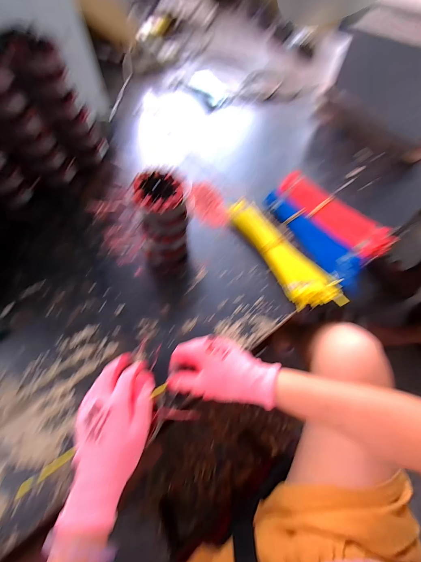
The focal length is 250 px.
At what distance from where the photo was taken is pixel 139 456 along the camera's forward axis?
287mm

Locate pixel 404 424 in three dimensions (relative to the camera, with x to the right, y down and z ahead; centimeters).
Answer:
(20.9, 15.4, 26.8)

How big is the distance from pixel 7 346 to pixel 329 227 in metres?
0.637

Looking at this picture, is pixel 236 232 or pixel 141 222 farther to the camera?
pixel 236 232

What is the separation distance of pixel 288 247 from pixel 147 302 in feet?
0.944

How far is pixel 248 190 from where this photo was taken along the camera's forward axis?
0.640 metres

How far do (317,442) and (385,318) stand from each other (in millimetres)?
990

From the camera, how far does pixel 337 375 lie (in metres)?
0.386

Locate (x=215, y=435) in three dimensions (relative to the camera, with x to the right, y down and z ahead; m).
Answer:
(0.018, 0.514, 0.828)

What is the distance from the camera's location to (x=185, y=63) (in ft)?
2.734

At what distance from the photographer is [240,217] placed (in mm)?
506

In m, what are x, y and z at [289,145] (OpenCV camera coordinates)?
(0.225, -0.385, 0.708)

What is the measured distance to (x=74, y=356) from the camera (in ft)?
1.328

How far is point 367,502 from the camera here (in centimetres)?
34.0

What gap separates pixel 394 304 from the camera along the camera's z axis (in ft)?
3.638

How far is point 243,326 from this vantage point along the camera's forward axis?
1.401 feet

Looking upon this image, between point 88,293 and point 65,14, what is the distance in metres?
0.527

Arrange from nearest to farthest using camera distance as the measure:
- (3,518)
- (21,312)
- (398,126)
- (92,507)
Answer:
(92,507) < (3,518) < (21,312) < (398,126)

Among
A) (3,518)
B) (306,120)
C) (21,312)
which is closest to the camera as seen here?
(3,518)

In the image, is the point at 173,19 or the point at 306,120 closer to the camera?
the point at 306,120

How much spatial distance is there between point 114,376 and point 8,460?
18.7 centimetres

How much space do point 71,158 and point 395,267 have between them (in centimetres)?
121.9

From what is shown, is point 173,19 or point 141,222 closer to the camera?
point 141,222
